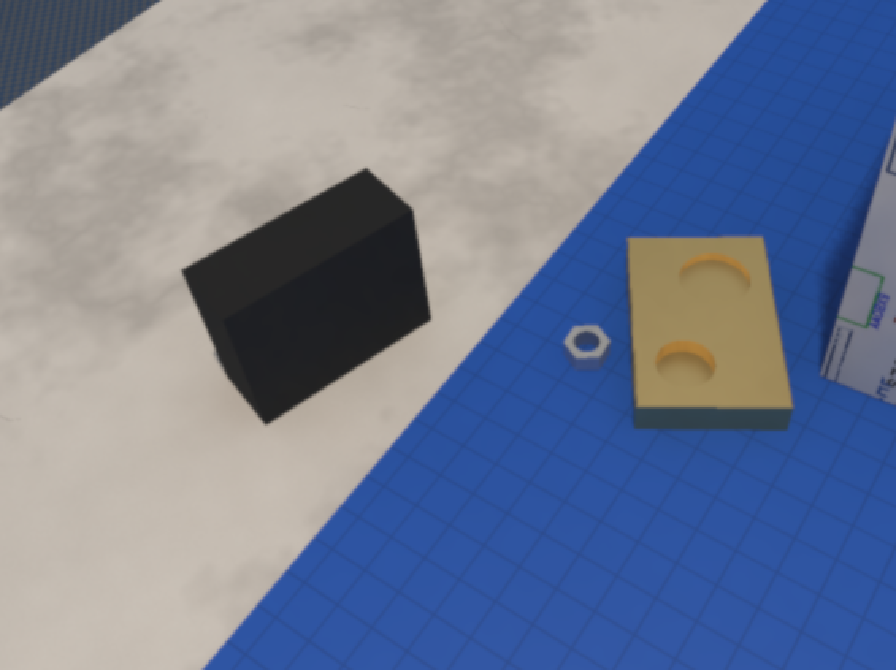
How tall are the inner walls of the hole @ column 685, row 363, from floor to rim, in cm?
0.6cm

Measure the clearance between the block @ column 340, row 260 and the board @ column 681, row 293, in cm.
6.6cm

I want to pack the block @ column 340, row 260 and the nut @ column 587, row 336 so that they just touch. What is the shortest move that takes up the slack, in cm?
4.7cm

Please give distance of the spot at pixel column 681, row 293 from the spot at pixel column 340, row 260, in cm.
10.9cm

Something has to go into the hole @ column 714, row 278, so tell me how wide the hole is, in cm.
2.3cm

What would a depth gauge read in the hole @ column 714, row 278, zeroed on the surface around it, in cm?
0.3cm

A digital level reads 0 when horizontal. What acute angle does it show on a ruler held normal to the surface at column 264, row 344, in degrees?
0 deg

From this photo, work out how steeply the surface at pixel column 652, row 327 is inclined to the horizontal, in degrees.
0 deg

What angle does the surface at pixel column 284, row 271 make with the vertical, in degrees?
89 deg

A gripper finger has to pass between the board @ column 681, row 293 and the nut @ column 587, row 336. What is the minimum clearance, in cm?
0.7cm

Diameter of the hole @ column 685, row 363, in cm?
1.8cm

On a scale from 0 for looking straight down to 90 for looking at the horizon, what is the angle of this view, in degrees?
39 deg

